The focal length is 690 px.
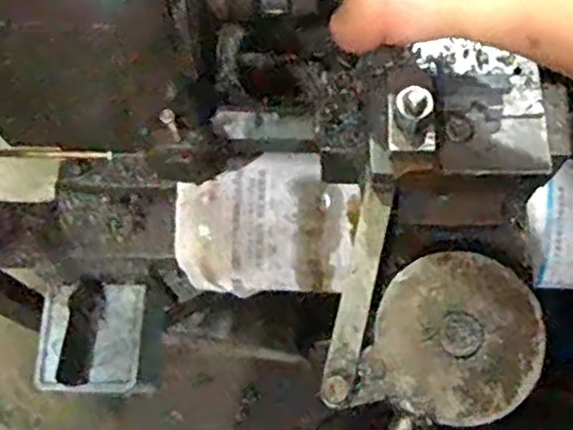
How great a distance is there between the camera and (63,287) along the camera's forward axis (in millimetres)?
650

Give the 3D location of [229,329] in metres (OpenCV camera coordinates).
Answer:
(-0.081, 0.165, 1.027)

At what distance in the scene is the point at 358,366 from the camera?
411 millimetres

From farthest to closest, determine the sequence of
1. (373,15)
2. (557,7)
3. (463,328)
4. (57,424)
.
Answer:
(57,424), (463,328), (373,15), (557,7)

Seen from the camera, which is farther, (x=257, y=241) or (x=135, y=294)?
(x=135, y=294)

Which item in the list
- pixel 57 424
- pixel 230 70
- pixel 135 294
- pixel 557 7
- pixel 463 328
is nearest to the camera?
pixel 557 7

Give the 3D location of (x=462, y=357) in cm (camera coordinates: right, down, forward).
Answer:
(10.4, 8.3, 40.6)

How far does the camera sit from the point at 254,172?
591mm

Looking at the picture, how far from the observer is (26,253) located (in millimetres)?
637

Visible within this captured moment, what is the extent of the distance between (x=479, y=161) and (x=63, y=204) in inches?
15.17

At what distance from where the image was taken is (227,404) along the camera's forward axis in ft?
4.247

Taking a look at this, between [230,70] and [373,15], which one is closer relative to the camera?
[373,15]

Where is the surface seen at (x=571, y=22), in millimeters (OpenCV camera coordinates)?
(137, -92, 315)

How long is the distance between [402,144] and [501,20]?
85 mm

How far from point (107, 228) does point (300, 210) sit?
0.576 ft

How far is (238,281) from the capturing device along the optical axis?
640mm

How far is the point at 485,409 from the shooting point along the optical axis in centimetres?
39.7

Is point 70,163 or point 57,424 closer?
point 70,163

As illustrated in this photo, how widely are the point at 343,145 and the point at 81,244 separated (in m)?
0.280

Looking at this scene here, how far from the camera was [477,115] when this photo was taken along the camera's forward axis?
0.423 metres

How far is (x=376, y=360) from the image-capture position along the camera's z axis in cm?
40.9

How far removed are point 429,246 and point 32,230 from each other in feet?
1.204

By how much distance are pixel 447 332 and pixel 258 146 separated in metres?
0.203
